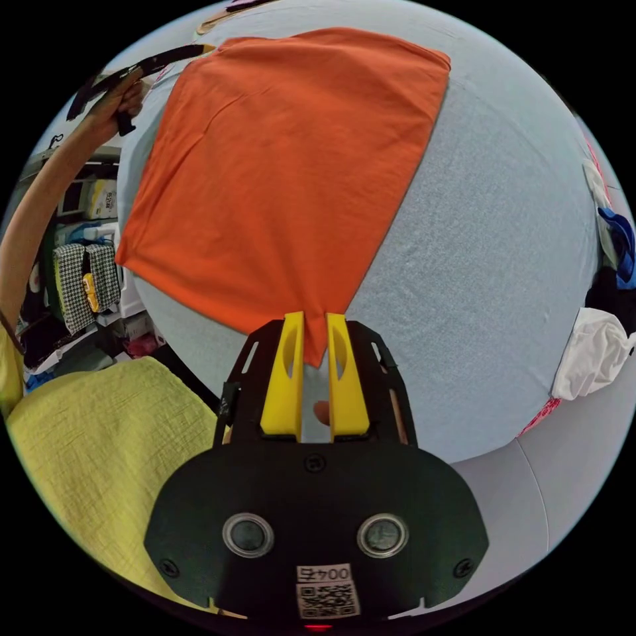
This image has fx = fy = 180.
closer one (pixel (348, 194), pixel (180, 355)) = pixel (348, 194)
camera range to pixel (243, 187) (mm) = 201
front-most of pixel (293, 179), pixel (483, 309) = pixel (293, 179)
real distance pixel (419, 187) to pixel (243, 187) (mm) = 242
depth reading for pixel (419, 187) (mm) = 190
